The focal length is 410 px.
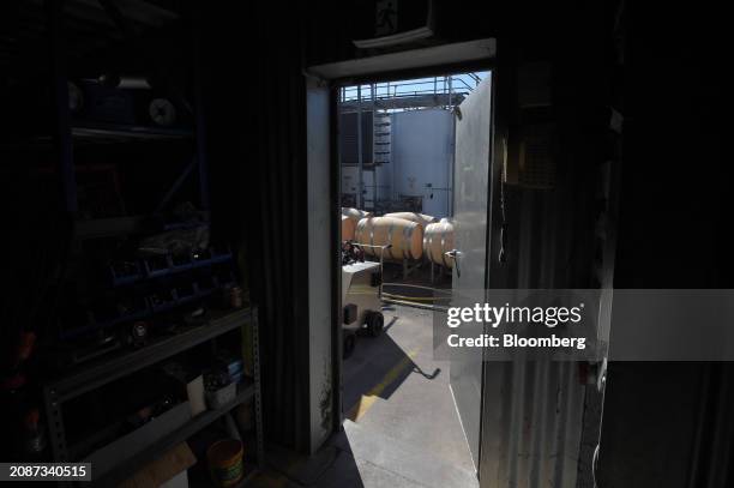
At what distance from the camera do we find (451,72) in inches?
102

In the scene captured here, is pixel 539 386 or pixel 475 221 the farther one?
pixel 475 221

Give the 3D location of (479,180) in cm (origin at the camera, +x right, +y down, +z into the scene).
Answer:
(84, -48, 306)

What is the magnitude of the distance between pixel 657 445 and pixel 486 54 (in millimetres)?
2068

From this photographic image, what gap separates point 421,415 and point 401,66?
3.04 m

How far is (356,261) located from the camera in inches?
238

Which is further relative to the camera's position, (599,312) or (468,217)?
(468,217)

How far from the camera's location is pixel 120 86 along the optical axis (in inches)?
95.2

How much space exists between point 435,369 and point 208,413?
9.22 feet

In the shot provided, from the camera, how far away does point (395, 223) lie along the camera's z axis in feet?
29.3

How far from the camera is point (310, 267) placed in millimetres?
3021

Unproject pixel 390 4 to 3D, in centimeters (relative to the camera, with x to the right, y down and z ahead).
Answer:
(13, -132, 225)

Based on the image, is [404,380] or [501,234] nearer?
[501,234]

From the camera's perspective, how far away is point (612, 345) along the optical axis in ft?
4.42

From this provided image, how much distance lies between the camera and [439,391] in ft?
14.1

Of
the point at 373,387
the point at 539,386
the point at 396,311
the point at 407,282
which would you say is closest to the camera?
the point at 539,386

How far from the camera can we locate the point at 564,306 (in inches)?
87.4

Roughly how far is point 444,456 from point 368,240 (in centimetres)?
622

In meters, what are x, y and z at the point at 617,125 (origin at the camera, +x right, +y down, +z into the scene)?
(1.10, -0.52, 1.79)

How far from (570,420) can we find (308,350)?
181cm

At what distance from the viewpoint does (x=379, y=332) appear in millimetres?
5797

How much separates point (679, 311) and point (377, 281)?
4381mm

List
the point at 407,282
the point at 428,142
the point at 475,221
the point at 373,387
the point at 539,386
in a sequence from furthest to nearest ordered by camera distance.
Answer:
the point at 428,142, the point at 407,282, the point at 373,387, the point at 475,221, the point at 539,386
